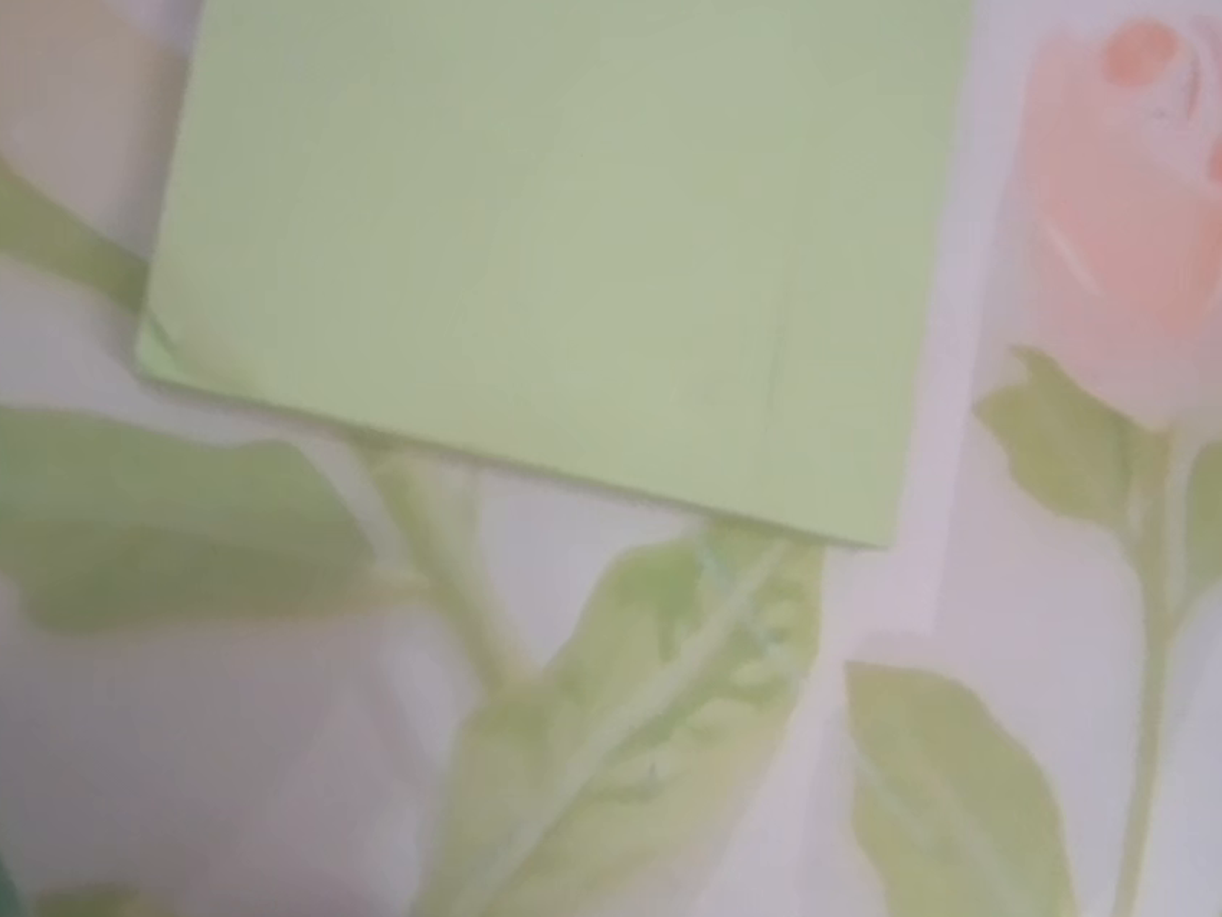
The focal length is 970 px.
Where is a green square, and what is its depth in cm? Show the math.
Location: (557, 184)
Edge pixels: (205, 17), (947, 161)
Size in pixels = √((947 − 205)² + (161 − 17)²) = 756 px
Physical size ≈ 8.3 cm
Depth = focal length × physical size ÷ size in pixels = 970 × 8.3 ÷ 756 = 10.6 cm
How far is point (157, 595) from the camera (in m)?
0.090
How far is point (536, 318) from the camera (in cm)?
10.1
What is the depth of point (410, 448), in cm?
9.8
